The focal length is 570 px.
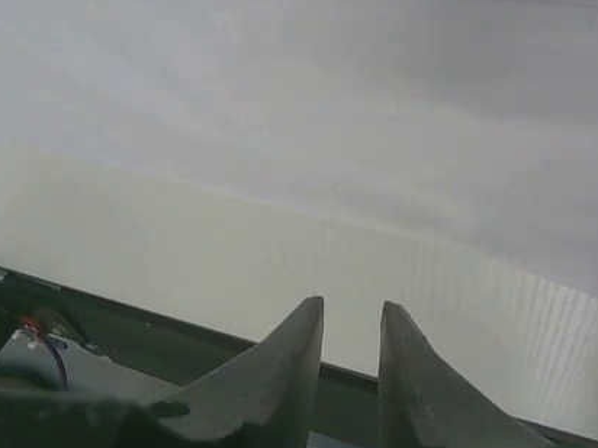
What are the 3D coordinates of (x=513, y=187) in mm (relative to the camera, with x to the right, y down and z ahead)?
(81, -14, 208)

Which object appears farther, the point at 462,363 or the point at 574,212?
the point at 462,363

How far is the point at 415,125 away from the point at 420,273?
0.319ft

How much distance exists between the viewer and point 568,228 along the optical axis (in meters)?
0.21

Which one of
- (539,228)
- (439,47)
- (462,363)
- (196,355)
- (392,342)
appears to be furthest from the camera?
(196,355)

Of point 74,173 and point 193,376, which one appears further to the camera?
point 193,376

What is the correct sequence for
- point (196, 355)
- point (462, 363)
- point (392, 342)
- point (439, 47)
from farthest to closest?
point (196, 355)
point (462, 363)
point (439, 47)
point (392, 342)

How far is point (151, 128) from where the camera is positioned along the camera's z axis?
26.0cm

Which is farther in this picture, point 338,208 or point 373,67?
point 338,208

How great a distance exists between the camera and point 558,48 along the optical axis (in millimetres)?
159

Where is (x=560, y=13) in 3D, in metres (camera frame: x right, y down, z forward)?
(0.072, -0.058, 0.151)

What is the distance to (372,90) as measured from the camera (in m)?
0.20

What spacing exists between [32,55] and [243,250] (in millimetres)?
139

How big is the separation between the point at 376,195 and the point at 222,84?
7.7 cm

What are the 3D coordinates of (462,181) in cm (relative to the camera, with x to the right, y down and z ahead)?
(6.3, -1.6, 21.6)

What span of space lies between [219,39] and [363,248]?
121 millimetres

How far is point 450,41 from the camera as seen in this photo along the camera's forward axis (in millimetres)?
170

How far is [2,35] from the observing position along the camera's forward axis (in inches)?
9.67

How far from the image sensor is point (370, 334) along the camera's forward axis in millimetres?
350

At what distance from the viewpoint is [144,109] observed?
0.25 meters

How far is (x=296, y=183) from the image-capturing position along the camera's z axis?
254 millimetres

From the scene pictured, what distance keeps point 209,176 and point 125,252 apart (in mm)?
135

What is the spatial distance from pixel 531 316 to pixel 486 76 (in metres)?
0.14
